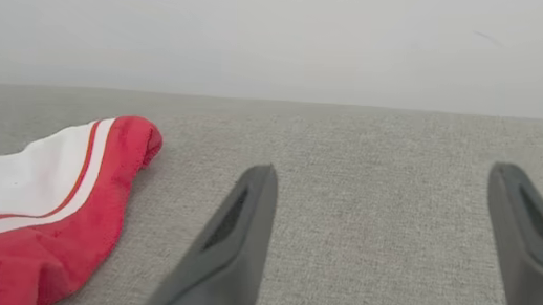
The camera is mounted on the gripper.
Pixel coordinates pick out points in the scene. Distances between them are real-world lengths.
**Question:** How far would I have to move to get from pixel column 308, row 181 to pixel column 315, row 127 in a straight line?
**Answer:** About 77 millimeters

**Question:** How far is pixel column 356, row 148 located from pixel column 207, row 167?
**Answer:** About 103 millimeters

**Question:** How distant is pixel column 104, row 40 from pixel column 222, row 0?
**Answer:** About 166 millimeters

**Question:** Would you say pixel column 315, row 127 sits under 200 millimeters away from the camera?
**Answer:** No

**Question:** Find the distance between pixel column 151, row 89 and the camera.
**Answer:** About 682 millimeters

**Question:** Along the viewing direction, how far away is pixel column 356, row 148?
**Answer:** About 369 millimeters

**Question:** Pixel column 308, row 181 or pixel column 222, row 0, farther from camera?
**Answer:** Pixel column 222, row 0

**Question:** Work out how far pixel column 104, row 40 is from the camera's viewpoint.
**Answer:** About 666 millimeters

